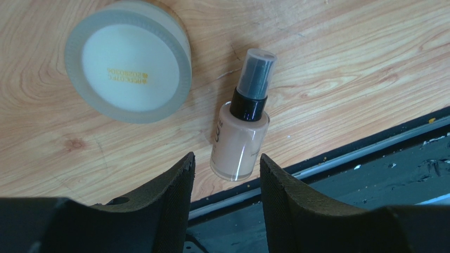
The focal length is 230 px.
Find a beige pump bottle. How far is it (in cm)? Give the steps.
Location: (244, 119)
Opposite edges: (221, 108), (269, 122)
Size in pixels = sqrt((269 - 221)^2 + (122 - 108)^2) = 50 px
Real size: about 3.5 cm
Distance from the camera = focal length * real size / size in pixels = 230 * 3.5 / 50 = 16.1 cm
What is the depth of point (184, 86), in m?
0.116
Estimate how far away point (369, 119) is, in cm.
20.7
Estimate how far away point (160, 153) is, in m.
0.198
